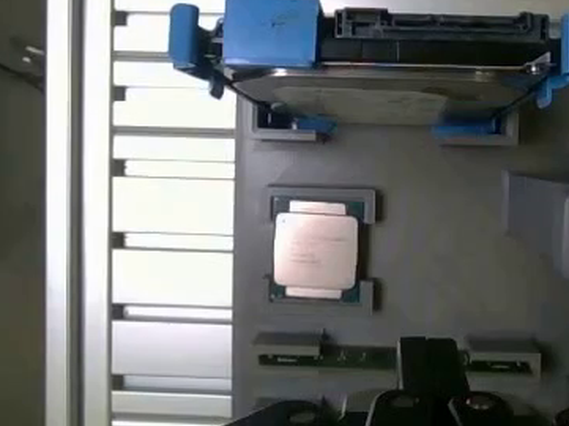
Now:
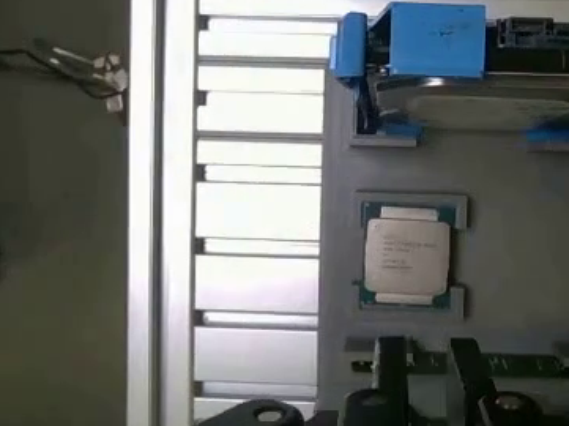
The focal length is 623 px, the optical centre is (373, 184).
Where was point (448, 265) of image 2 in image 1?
[357, 259]
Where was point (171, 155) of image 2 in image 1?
[89, 150]
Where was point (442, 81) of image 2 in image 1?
[285, 71]
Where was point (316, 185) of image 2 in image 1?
[230, 179]
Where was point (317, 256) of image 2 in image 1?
[231, 250]
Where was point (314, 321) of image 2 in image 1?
[228, 314]
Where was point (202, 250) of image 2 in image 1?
[121, 244]
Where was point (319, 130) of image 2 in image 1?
[232, 125]
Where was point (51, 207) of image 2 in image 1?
[27, 206]
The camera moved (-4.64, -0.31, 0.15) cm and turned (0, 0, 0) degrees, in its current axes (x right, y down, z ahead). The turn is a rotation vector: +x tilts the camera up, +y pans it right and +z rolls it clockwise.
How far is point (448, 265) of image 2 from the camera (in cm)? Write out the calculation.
In image 1: (357, 259)
Lens distortion: small
With the camera's turn undone = (357, 259) rotated by (0, 0, 0) degrees = (357, 259)
Shift in x = 357 − 448 = -91 px
Pixels from centre = 357 − 373 = -16 px
Depth = (focal length × move right − pixels from centre × move ahead) / shift = (623 × (-4.64) − (-16) × 0.15) / (-91) = (-2890.72 − (-2.4)) / (-91) = -2888.32 / (-91) = 31.7 cm
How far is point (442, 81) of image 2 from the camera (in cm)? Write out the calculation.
In image 1: (285, 71)
Lens distortion: small
With the camera's turn undone = (285, 71) rotated by (0, 0, 0) degrees = (285, 71)
Shift in x = 285 − 442 = -157 px
Pixels from centre = 285 − 373 = -88 px
Depth = (focal length × move right − pixels from centre × move ahead) / shift = (623 × (-4.64) − (-88) × 0.15) / (-157) = (-2890.72 − (-13.2)) / (-157) = -2877.52 / (-157) = 18.3 cm
